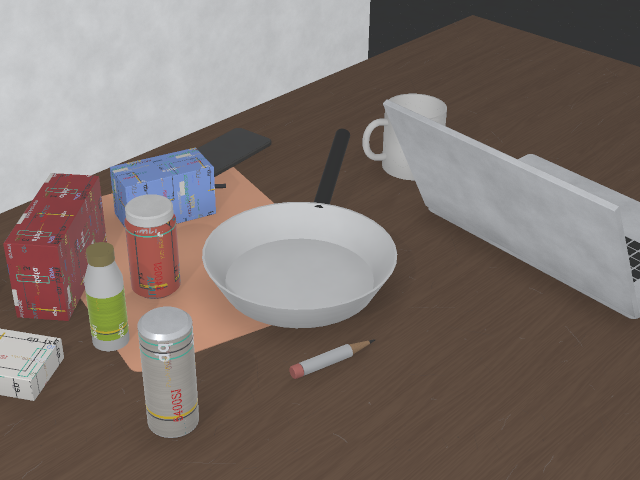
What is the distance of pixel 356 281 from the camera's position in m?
1.263

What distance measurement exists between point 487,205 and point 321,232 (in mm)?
224

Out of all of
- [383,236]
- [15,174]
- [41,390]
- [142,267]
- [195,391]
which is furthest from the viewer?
[15,174]

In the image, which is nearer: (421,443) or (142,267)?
(421,443)

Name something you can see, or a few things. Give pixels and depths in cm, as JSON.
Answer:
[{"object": "can", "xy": [169, 371], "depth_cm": 98.1}, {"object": "laptop", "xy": [528, 209], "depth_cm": 119.1}]

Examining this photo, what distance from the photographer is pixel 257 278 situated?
126.6 centimetres

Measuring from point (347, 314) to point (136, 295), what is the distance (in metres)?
0.263

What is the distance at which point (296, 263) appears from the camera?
129.5 cm

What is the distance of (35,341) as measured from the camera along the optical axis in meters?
1.116

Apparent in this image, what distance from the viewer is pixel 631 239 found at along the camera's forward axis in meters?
1.339

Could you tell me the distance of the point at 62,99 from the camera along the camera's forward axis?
175.5 centimetres

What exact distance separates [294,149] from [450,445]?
0.666 m

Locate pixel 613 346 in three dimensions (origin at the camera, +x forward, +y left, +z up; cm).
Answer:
(116.9, -34.0, -12.3)

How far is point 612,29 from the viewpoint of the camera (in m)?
3.752

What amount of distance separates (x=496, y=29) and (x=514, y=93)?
304mm

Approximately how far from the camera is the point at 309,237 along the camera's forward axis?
134.4 cm

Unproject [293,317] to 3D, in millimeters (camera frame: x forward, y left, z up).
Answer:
(1162, 31, -89)

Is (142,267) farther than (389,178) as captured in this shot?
No
